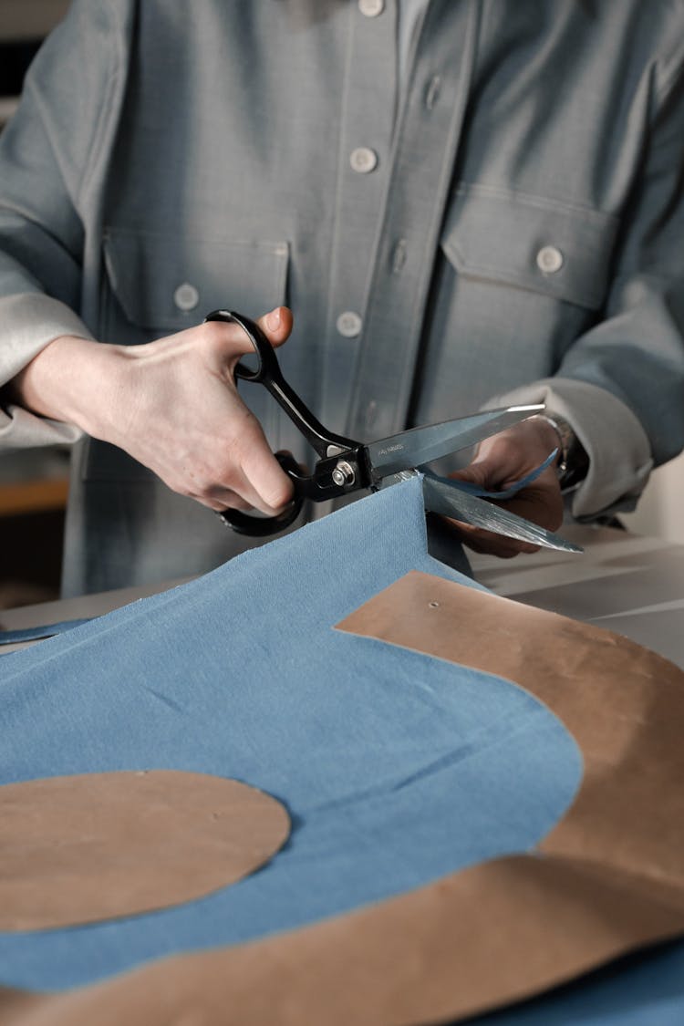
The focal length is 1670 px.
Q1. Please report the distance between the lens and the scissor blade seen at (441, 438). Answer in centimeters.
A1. Depth: 84.4cm.

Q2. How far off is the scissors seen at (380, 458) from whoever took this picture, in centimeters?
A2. The depth is 86.5cm.

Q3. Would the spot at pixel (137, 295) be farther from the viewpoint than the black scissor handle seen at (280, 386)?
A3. yes

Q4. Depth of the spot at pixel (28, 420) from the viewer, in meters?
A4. About 0.975m from the camera.

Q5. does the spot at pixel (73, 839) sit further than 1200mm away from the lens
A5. no

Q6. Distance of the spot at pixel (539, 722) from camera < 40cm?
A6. no

